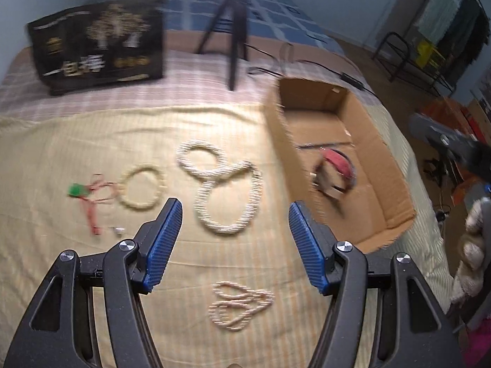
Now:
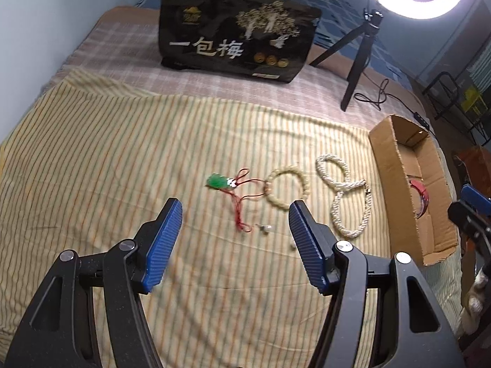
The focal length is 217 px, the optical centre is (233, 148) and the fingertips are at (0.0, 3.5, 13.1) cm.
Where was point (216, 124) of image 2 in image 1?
[77, 137]
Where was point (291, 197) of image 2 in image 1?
[144, 196]
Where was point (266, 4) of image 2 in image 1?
[103, 12]
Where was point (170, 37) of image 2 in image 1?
[43, 69]
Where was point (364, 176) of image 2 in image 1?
[250, 158]
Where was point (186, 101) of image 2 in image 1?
[56, 122]
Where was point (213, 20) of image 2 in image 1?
[71, 42]
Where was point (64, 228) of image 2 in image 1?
out of view
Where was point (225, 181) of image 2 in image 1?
[81, 188]
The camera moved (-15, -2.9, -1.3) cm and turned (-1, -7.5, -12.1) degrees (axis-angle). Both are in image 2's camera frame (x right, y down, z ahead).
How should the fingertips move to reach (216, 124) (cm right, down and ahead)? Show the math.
Match in image 1: (77, 137)
Lens distortion: too large to triangulate
Depth by eye ≈ 28.2 cm
Right of the camera = (x - centre x) * depth / focal length = (216 - 233) * 28.2 / 217 = -2.2 cm
Down from the camera = (y - centre y) * depth / focal length = (124 - 148) * 28.2 / 217 = -3.1 cm
Offset = (right, down, depth) - fingertips = (-2.2, -3.1, 28.2) - (0.0, 3.5, 13.1) = (-2.2, -6.6, 15.1) cm
Between the fingers? no
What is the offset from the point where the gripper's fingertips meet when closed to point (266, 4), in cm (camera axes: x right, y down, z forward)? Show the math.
Match in image 1: (103, 12)
Lens distortion: too large to triangulate
Depth by eye ≈ 24.9 cm
Right of the camera ≈ 4.5 cm
Down from the camera ≈ -19.8 cm
Offset = (right, down, depth) - fingertips = (4.5, -19.8, 24.9) - (0.0, 3.5, 13.1) = (4.5, -23.3, 11.8) cm
Between the fingers? no
